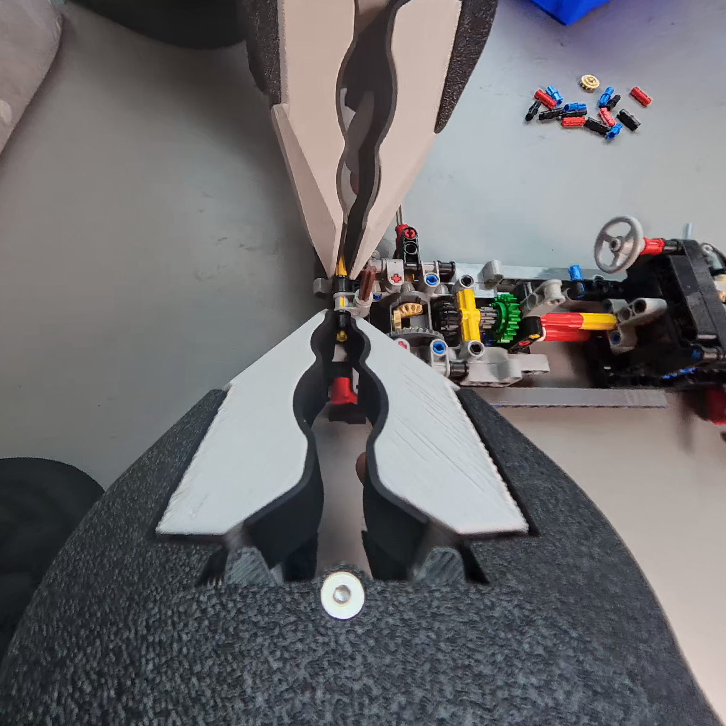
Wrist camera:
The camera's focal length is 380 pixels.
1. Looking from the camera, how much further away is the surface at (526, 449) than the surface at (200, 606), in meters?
0.03
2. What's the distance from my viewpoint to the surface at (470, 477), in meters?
0.07
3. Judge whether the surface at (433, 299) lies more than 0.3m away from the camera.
no
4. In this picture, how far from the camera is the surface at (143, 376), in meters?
0.17
